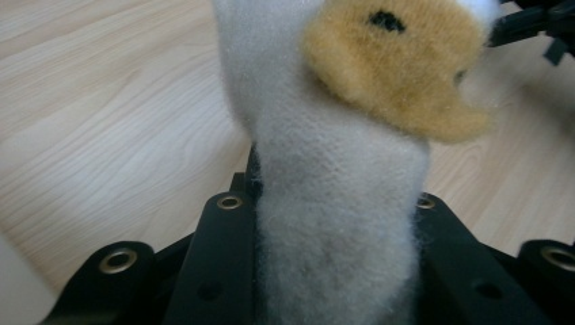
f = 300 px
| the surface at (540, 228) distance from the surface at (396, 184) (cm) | 29 |
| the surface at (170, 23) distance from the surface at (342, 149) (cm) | 24 |
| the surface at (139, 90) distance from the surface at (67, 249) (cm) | 12 |
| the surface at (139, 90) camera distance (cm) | 22 |
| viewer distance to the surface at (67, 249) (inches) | 7 |
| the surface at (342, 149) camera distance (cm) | 6 |
